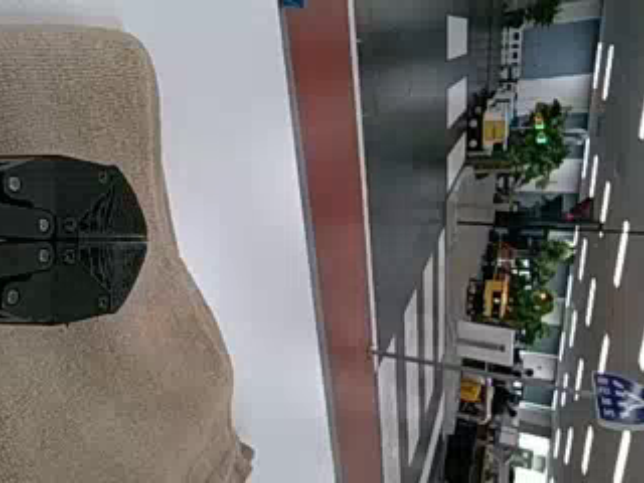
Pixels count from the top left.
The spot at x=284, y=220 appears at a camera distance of 48.0 cm.
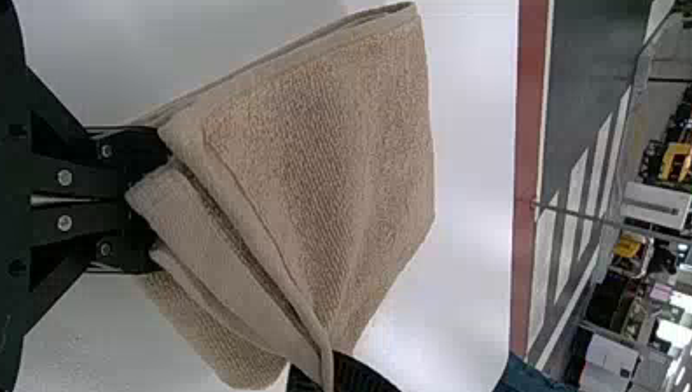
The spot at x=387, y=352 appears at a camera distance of 40.3 cm.
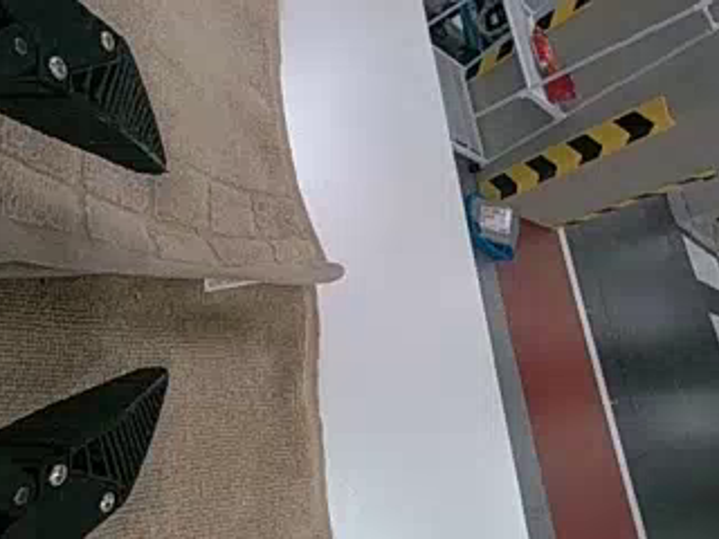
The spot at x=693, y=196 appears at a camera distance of 587.7 cm.
